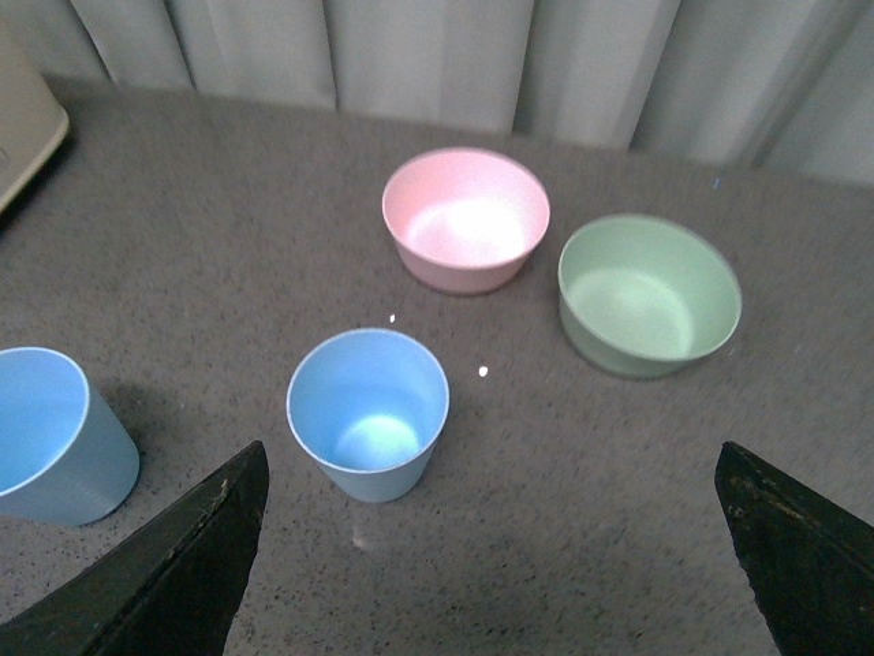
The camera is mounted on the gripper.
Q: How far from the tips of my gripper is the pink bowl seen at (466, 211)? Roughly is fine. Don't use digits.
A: three hundred fifty-six millimetres
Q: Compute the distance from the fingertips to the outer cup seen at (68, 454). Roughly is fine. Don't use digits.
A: two hundred sixteen millimetres
